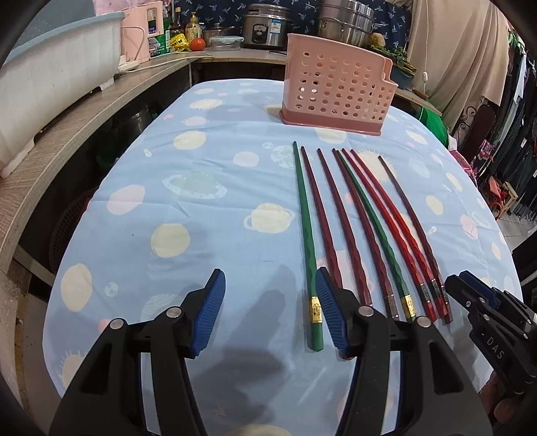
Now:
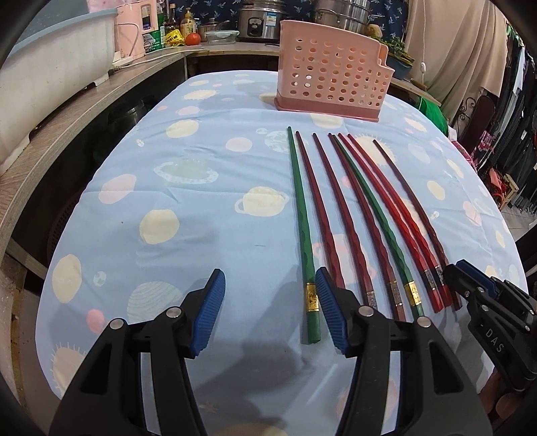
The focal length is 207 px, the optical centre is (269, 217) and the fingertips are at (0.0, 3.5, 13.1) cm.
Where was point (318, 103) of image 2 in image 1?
[322, 117]
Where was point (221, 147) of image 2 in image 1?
[228, 161]
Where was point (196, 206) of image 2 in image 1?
[205, 221]
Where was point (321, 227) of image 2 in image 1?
[325, 244]
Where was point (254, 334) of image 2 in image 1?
[258, 342]
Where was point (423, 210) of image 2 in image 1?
[420, 226]
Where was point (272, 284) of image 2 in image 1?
[277, 298]
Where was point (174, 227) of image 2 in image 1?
[185, 241]
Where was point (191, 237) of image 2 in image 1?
[202, 252]
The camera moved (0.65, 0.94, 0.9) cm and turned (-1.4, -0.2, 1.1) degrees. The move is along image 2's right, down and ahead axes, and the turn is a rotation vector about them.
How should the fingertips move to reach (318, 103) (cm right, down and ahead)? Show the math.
Match in image 1: (322, 117)
Lens distortion: too large to triangulate
Depth ~ 27.4 cm
Right of the camera ~ 7.4 cm
Down from the camera ~ -17.3 cm
From the fingertips = (right, down, depth) - fingertips = (7.4, -17.3, 27.4) - (0.0, 3.5, 13.1) = (7.4, -20.8, 14.3) cm
Between the fingers? no
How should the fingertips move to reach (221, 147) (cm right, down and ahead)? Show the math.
Match in image 1: (228, 161)
Lens distortion: small
Without the rotation = (228, 161) rotated by (1.4, 0.2, -1.1) degrees = (227, 156)
Parallax in y = 156 - 147 = 9 px, too small to triangulate
Depth ~ 21.7 cm
Right of the camera ~ -5.3 cm
Down from the camera ~ -7.9 cm
From the fingertips = (right, down, depth) - fingertips = (-5.3, -7.9, 21.7) - (0.0, 3.5, 13.1) = (-5.3, -11.4, 8.6) cm
Between the fingers? no
